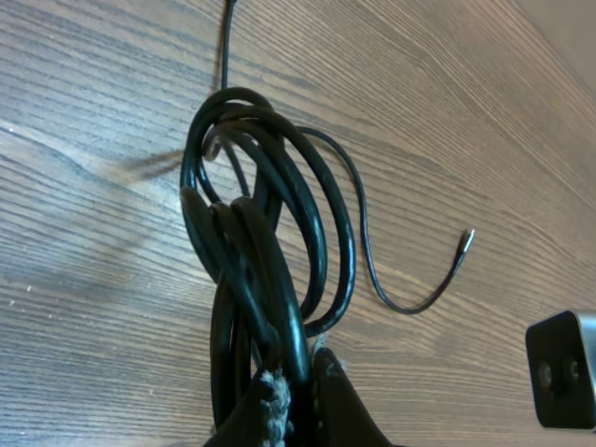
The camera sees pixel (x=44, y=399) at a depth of 23.3 centimetres.
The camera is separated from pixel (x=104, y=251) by 24.9 centimetres.
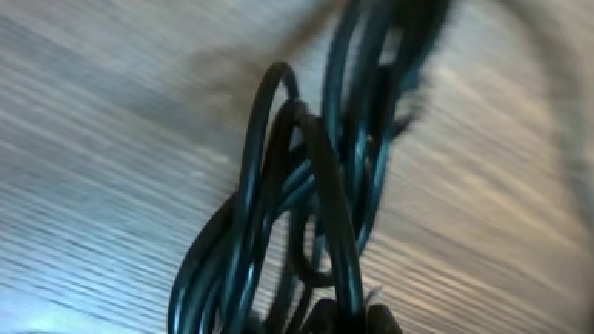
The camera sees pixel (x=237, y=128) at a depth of 19.4 centimetres.
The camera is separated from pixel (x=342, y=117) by 18.5 centimetres.
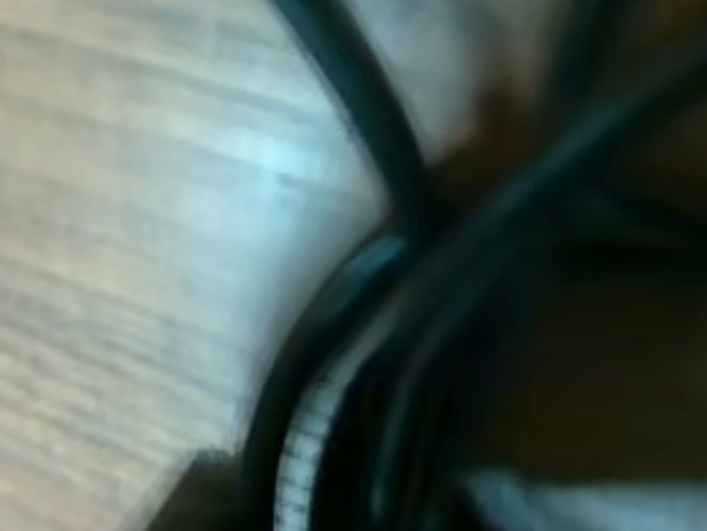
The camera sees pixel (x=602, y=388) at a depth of 8.8 centimetres.
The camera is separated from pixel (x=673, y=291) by 7.9 centimetres.
